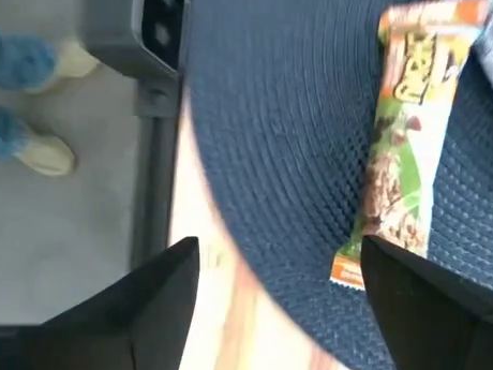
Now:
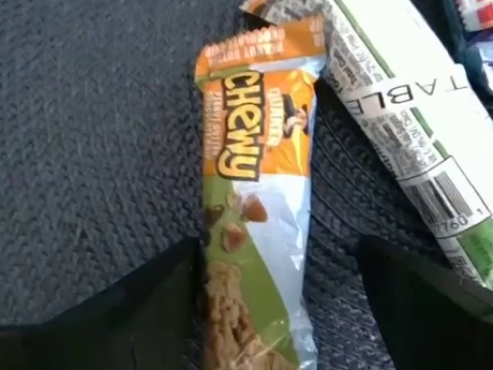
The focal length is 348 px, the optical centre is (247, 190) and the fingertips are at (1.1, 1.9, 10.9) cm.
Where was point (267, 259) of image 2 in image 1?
[416, 154]
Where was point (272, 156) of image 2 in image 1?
[434, 91]
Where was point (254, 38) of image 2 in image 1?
[432, 6]
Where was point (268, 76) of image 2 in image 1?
[440, 35]
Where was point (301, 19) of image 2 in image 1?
[470, 0]
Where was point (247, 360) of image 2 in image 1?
[391, 213]
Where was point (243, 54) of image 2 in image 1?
[421, 17]
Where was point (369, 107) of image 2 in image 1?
out of view
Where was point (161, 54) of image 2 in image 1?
[352, 10]
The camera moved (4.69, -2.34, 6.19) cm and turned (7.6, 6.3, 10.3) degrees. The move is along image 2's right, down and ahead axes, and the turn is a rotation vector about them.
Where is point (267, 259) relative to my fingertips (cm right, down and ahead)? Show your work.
Match in image 1: (416, 154)
Lens distortion: small
Corrected for the turn = (416, 154) rotated by (-7.6, -6.3, -10.3) degrees = (365, 176)
Disparity in x = 365 - 267 = 98 px
Pixels from centre = 365 - 247 = 118 px
Depth = (focal length * move right - pixels from centre * move ahead) / disparity = (348 * 4.69 - 118 * 6.19) / 98 = (1632.12 - 730.42) / 98 = 901.7 / 98 = 9.2 cm
Right of the camera = (x - centre x) * depth / focal length = (267 - 247) * 9.2 / 348 = 0.5 cm
Down from the camera = (y - centre y) * depth / focal length = (259 - 190) * 9.2 / 348 = 1.8 cm
From the fingertips = (right, down, depth) - fingertips = (0.5, 1.8, 9.2) - (1.1, 1.9, 10.9) = (-0.6, -0.1, -1.7) cm
Between the fingers? yes
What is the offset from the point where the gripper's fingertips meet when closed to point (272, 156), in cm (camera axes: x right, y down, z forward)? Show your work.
Match in image 1: (434, 91)
Lens distortion: small
Corrected for the turn = (434, 91) rotated by (-7.6, -6.3, -10.3) degrees = (368, 117)
Disparity in x = 368 - 272 = 96 px
Pixels from centre = 368 - 247 = 121 px
Depth = (focal length * move right - pixels from centre * move ahead) / disparity = (348 * 4.69 - 121 * 6.19) / 96 = (1632.12 - 748.99) / 96 = 883.13 / 96 = 9.2 cm
Right of the camera = (x - centre x) * depth / focal length = (272 - 247) * 9.2 / 348 = 0.7 cm
Down from the camera = (y - centre y) * depth / focal length = (156 - 190) * 9.2 / 348 = -0.9 cm
From the fingertips = (right, down, depth) - fingertips = (0.7, -0.9, 9.2) - (1.1, 1.9, 10.9) = (-0.4, -2.8, -1.7) cm
Between the fingers? no
